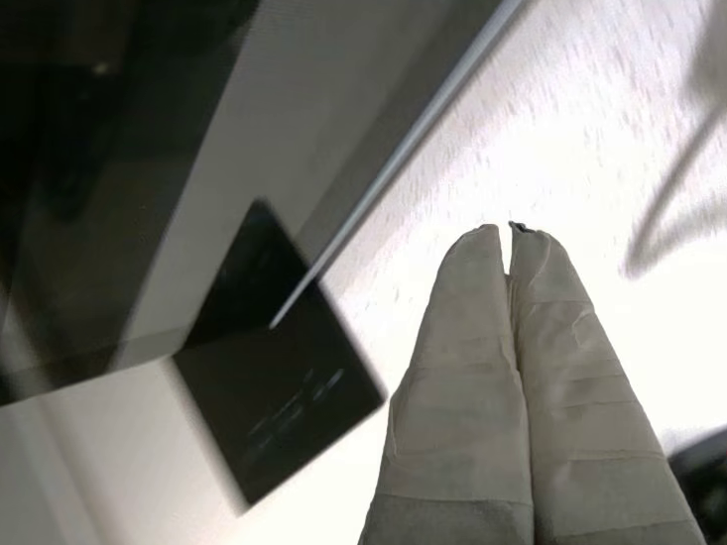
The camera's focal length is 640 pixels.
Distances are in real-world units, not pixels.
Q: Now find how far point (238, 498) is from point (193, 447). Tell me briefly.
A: The distance separating point (193, 447) and point (238, 498) is roughly 8.4 cm.
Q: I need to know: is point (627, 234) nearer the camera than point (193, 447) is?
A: yes
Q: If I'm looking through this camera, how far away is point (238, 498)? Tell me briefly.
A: Point (238, 498) has a depth from the camera of 68.7 cm.
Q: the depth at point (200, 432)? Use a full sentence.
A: Relative to the camera, point (200, 432) sits at a depth of 71.3 cm.
